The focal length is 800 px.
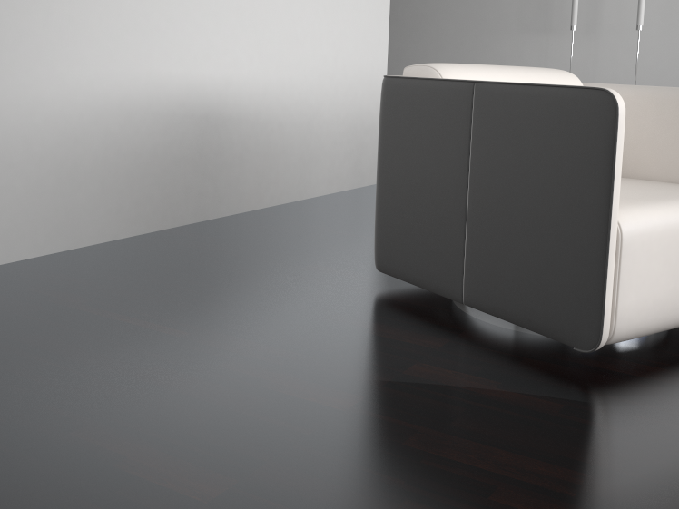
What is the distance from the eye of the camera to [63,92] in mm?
2713

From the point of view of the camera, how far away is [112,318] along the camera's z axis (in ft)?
7.07

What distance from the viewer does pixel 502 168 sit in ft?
6.60

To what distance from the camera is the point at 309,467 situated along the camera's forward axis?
1.43 metres

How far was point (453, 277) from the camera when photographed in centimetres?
222

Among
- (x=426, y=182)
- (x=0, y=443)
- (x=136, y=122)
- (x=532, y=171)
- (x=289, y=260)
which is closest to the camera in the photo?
(x=0, y=443)

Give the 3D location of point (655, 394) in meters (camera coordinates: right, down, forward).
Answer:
(0.69, 0.30, 1.78)

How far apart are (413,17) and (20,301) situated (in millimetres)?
4393

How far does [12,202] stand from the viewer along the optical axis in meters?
2.63

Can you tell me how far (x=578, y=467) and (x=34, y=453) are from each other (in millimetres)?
943

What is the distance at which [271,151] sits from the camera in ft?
12.4

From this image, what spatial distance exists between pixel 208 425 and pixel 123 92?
1737 mm

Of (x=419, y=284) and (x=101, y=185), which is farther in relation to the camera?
(x=101, y=185)

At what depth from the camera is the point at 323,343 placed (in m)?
2.02

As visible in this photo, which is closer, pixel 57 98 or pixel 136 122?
pixel 57 98

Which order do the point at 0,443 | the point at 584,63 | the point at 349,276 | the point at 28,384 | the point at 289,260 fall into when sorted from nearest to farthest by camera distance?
the point at 0,443 → the point at 28,384 → the point at 349,276 → the point at 289,260 → the point at 584,63

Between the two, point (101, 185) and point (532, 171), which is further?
point (101, 185)

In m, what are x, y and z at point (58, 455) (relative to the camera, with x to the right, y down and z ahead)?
(-0.48, 0.34, 1.44)

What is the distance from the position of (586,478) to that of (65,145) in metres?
2.07

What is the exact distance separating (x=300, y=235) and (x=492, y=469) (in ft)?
6.23

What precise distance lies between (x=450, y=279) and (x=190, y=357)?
2.45ft

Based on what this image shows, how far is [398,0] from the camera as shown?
5.98 meters

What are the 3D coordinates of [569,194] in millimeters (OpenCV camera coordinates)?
(535, -138, 1841)
